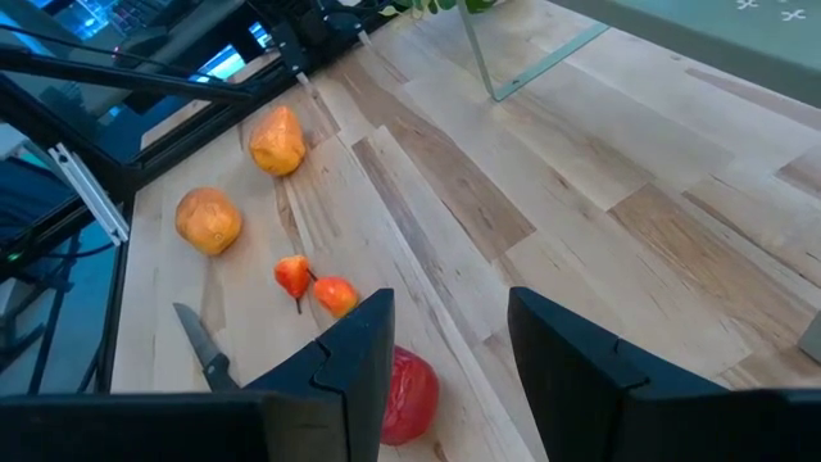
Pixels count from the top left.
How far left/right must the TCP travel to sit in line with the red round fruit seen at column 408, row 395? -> left by 17 millimetres
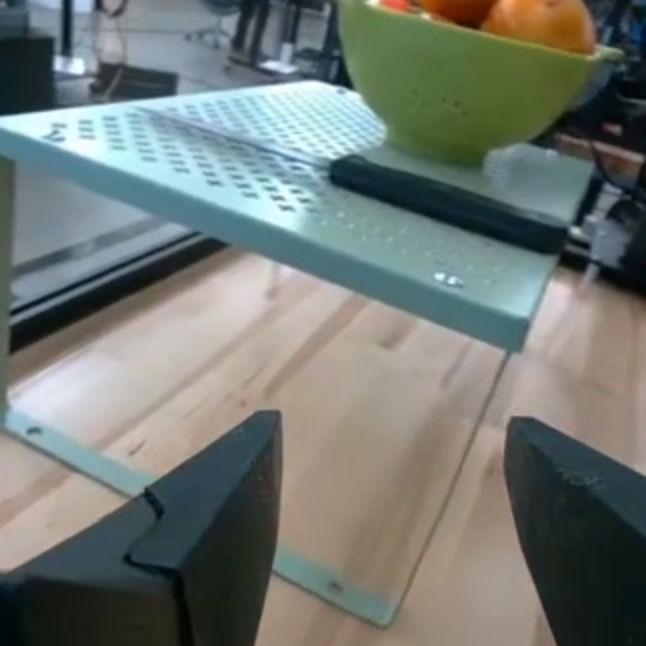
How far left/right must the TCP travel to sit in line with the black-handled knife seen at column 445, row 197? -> right by 33 millimetres
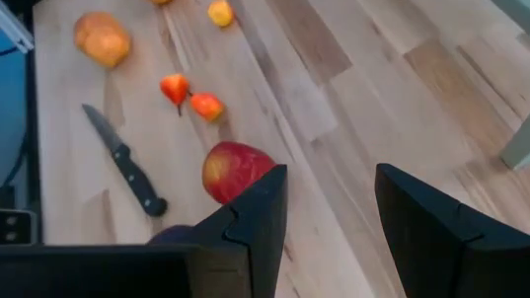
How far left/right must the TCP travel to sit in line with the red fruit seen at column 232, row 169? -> left by 72 millimetres
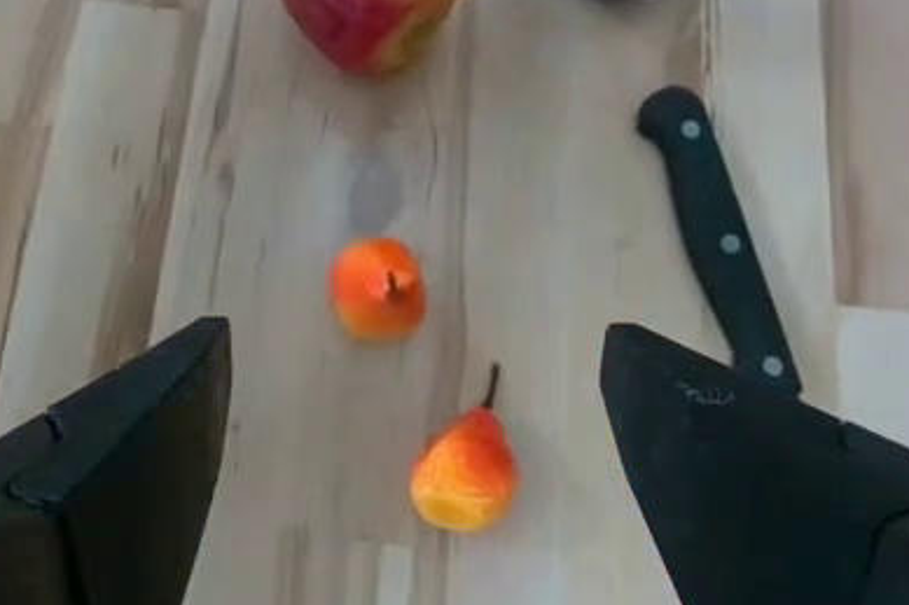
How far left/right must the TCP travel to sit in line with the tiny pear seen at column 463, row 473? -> right by 21 millimetres
